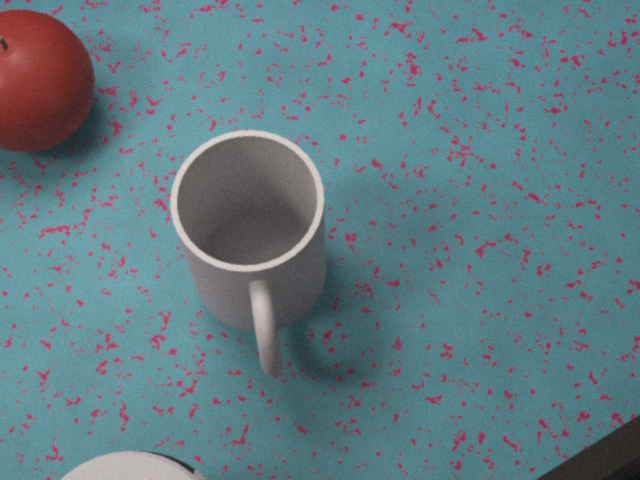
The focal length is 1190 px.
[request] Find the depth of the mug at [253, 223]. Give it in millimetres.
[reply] Looks like 647 mm.
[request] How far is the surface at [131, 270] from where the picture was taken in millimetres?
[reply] Approximately 643 mm.
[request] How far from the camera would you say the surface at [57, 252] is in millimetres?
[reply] 648 mm from the camera.
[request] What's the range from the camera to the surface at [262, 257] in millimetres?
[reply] Depth: 640 mm.
